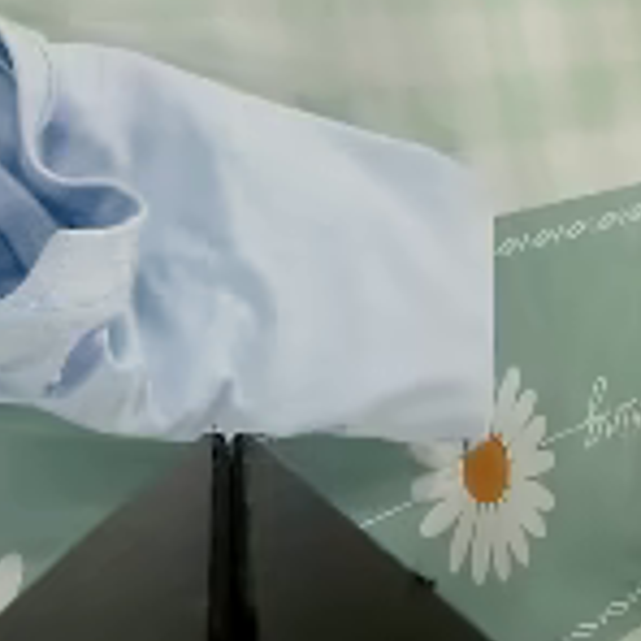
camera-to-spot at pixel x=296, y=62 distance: 50.6 centimeters.
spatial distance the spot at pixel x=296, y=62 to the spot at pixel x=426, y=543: 24.9 centimeters.
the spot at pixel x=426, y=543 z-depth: 53.3 centimeters.
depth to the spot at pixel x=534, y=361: 60.4 centimeters.
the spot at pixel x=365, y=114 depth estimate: 53.4 centimeters.
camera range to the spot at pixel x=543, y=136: 62.9 centimeters.
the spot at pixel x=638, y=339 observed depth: 67.5 centimeters.
